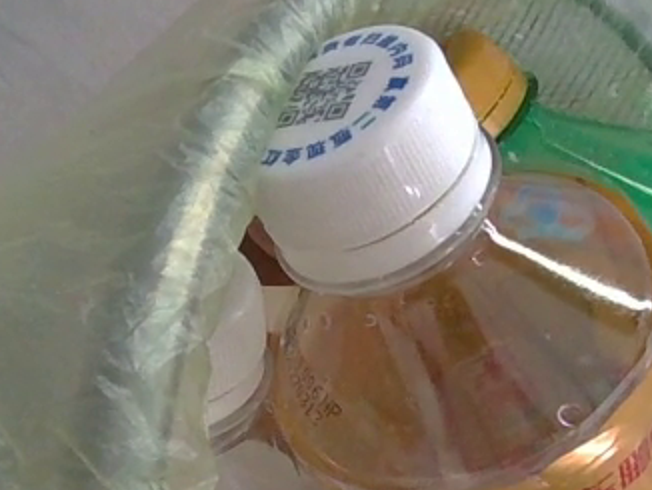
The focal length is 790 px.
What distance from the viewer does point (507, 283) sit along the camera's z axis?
123 millimetres

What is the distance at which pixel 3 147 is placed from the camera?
372mm

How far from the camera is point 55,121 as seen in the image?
397 mm

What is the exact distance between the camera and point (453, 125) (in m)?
0.110

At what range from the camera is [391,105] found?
10.7cm

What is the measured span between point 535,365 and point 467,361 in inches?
0.41

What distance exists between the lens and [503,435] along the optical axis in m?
0.121

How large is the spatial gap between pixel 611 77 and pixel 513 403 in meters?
0.101

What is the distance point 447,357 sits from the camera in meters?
0.123

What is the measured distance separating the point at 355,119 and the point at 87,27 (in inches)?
14.05

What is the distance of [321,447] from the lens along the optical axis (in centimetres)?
13.6

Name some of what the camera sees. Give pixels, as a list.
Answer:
- pale green bag [169,225]

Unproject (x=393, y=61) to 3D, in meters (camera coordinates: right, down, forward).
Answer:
(0.009, -0.026, 0.115)

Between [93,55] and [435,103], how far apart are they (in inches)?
13.96

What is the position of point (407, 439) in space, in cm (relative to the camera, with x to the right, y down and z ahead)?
(1.3, 3.2, 12.6)
